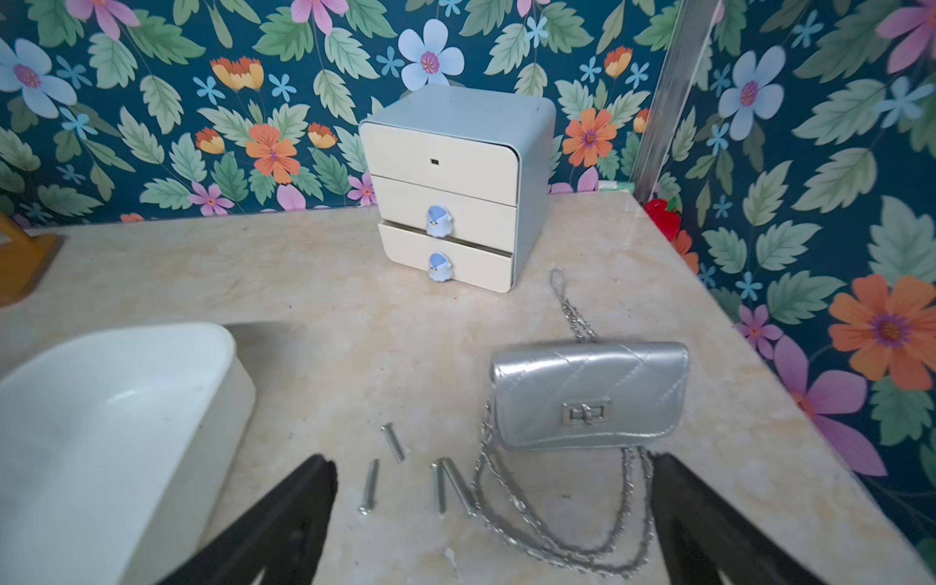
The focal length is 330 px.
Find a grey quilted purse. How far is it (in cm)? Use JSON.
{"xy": [580, 395], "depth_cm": 21.9}
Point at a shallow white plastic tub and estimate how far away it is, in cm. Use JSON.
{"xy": [125, 413], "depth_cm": 29.4}
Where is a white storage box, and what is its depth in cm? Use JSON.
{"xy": [459, 145], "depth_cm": 29.4}
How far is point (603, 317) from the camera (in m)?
0.36
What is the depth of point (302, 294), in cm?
39.5
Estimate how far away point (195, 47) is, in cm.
41.2
